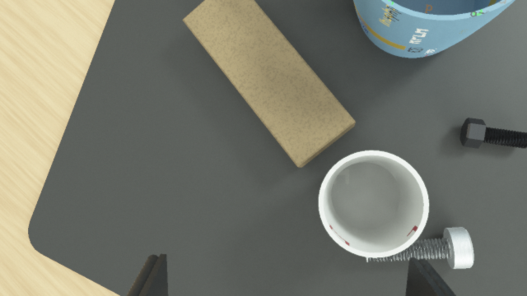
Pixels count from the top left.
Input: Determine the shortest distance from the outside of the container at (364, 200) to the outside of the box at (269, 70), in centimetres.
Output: Around 1.2 centimetres.
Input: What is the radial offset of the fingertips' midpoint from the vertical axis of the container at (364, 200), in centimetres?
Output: Around 3.8 centimetres.
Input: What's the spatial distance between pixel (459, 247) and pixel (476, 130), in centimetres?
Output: Around 5.5 centimetres.
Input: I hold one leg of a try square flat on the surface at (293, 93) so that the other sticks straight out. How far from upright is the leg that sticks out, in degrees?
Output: Around 0°.
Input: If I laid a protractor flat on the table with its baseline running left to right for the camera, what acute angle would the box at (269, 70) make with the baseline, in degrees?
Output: Around 52°.
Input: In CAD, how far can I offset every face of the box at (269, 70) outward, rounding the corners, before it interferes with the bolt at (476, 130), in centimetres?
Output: Around 5.2 centimetres.
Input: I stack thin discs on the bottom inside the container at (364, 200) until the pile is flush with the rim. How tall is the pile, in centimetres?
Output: Around 5.0 centimetres.
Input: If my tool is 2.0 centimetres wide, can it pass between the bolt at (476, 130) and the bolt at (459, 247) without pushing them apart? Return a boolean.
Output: True
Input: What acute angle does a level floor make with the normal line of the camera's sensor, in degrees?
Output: Around 78°.
